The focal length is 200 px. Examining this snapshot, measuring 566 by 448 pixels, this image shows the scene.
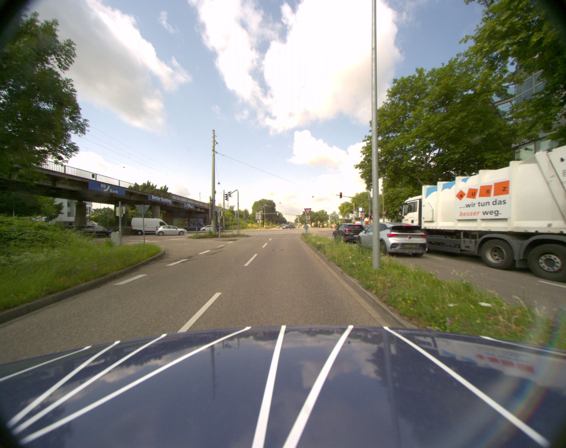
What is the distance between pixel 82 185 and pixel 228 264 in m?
25.4

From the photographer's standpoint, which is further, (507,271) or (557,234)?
(507,271)

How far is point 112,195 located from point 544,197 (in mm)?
36385

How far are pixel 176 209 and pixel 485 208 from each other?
52798 mm

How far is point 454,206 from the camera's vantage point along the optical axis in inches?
329

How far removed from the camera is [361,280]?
4.91 metres

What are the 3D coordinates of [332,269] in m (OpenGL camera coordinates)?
(1.61, -1.44, -6.65)

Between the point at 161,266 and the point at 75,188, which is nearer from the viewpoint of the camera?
the point at 161,266

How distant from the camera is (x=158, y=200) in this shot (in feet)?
111

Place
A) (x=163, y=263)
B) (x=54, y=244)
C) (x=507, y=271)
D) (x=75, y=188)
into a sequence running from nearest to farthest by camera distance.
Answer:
1. (x=507, y=271)
2. (x=163, y=263)
3. (x=54, y=244)
4. (x=75, y=188)

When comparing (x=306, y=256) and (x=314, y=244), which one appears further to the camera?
(x=314, y=244)

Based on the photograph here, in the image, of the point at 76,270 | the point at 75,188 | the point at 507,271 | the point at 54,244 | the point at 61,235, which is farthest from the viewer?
the point at 75,188

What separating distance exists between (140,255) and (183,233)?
20.8m

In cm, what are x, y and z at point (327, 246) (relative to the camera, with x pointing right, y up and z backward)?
(243, -113, -1123)

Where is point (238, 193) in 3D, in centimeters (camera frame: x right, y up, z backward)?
(-600, 428, -2635)

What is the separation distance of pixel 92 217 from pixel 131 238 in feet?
108

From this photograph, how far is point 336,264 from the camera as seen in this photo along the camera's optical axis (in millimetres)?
6761

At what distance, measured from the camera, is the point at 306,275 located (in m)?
6.47

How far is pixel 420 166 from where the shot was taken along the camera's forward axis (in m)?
19.5

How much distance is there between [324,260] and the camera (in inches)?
324

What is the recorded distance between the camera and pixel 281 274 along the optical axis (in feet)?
21.7

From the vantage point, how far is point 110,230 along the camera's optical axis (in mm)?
24279

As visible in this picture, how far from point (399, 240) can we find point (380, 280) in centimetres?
365
